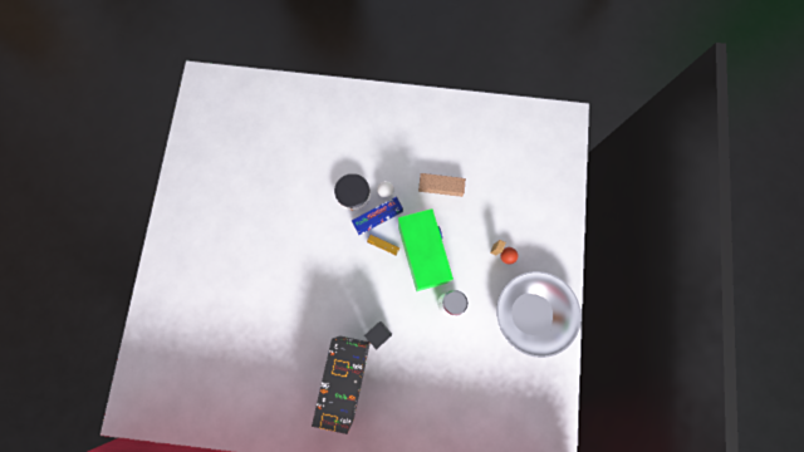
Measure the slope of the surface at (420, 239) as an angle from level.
Around 0 deg
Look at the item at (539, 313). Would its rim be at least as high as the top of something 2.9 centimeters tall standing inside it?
Yes
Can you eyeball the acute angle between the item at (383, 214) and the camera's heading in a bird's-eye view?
Around 61 deg
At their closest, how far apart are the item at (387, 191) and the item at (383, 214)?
Around 1.3 centimeters
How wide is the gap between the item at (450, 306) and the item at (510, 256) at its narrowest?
Around 13.3 centimeters
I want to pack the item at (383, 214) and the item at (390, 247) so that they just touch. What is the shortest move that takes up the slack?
Around 1.2 centimeters
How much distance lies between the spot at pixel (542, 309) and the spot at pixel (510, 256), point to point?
Around 14.6 centimeters
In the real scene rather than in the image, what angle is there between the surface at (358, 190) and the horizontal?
Around 0 deg
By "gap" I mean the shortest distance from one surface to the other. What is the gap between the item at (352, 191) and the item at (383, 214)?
Around 2.2 centimeters
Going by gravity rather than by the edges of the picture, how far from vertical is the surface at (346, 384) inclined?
Around 90 deg
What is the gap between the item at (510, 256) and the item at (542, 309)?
Around 3.5 centimeters
